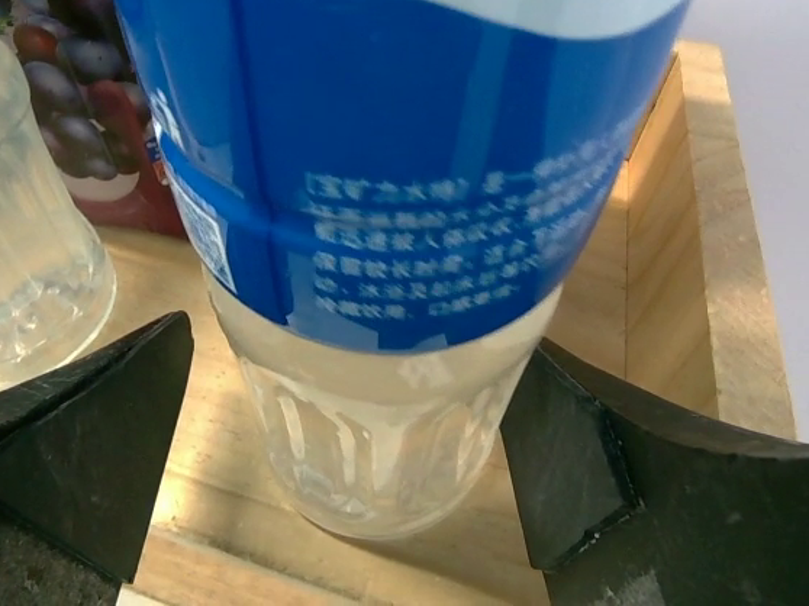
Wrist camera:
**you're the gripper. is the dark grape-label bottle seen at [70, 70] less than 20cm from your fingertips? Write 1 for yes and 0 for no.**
1

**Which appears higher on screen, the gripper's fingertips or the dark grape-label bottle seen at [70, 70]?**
the dark grape-label bottle seen at [70, 70]

